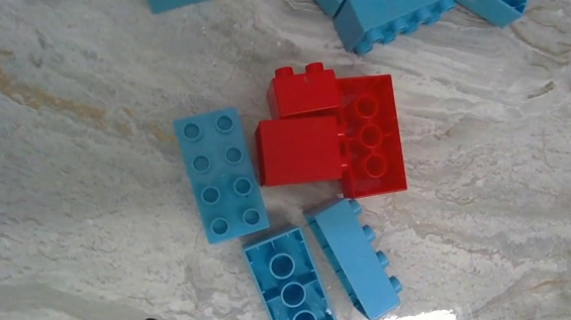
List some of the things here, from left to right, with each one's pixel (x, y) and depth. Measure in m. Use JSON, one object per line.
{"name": "blue toy brick", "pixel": [220, 172], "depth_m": 0.198}
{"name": "red toy brick", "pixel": [291, 150], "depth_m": 0.194}
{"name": "red toy brick", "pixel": [315, 91], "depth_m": 0.196}
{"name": "red toy brick", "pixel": [371, 150], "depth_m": 0.212}

